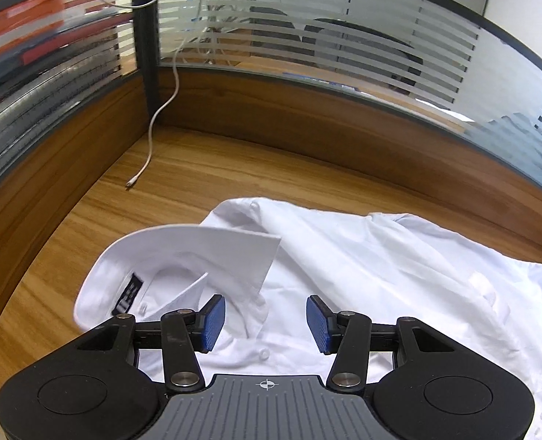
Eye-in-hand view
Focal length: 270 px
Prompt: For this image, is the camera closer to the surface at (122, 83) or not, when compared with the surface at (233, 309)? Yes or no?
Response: no

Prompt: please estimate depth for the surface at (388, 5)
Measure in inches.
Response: I'd say 10.0 in.

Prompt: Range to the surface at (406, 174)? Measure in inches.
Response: Depth: 16.7 in.

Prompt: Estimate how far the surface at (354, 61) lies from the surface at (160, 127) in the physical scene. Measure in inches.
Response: About 15.1 in, straight-line.

